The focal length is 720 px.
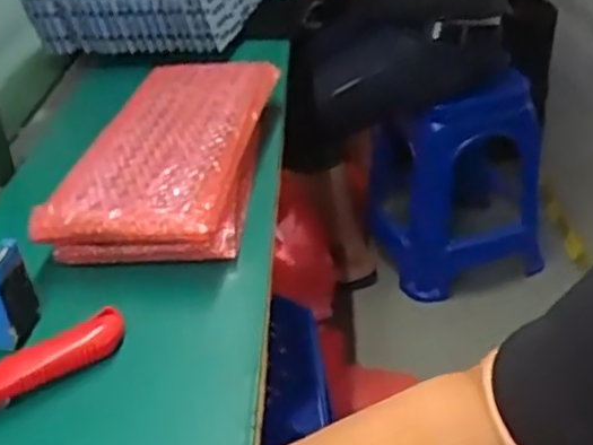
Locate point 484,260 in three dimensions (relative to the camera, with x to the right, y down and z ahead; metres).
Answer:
(0.428, 0.086, 1.676)

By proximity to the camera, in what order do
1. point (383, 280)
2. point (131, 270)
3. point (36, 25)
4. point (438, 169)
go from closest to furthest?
point (131, 270) < point (36, 25) < point (438, 169) < point (383, 280)

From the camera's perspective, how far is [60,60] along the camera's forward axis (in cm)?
113.2

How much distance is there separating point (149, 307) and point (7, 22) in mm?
665

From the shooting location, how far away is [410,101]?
59.01 inches

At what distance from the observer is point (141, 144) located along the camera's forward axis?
0.72 metres

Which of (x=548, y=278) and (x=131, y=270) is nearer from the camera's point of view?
(x=131, y=270)

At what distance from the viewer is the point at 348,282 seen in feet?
5.67

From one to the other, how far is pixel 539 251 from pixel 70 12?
1224 mm

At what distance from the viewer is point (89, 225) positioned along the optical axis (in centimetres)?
61.7

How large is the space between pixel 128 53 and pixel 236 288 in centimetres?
56.9

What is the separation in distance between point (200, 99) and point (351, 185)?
3.066ft

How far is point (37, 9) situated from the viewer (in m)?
1.07

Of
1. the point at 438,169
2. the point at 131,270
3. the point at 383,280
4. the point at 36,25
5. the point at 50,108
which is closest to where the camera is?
the point at 131,270

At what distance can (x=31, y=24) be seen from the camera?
1.07 meters

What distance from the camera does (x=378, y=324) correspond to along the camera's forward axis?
1.67 metres

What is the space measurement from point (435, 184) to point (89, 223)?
1.11 metres

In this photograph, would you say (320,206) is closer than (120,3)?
No

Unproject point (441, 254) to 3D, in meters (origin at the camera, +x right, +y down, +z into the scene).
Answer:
(0.342, 0.076, 1.735)

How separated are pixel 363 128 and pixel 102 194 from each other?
1033 mm

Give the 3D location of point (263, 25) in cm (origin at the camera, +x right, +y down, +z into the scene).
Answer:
(-5.2, -31.7, 114.9)

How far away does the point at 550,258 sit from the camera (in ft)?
5.88

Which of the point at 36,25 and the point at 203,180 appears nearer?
the point at 203,180
